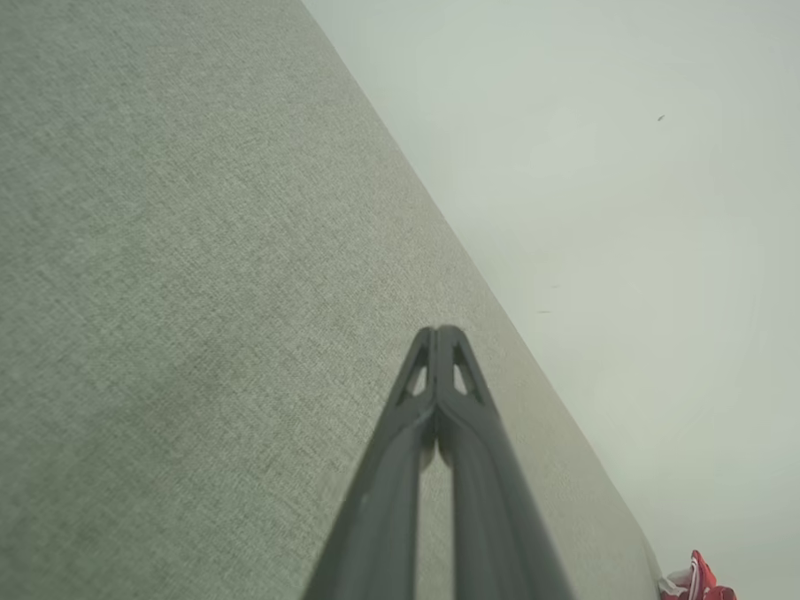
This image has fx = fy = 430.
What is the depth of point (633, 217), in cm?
57.7
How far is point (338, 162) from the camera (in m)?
0.29
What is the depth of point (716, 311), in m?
0.62
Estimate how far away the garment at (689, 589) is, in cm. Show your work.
Real span: about 8.3 cm
Edge pixels: (661, 589), (732, 589)
Apparent span = 732 - 661 = 71 px
Depth = focal length * real span / apparent span = 430 * 8.3 / 71 = 50.3 cm
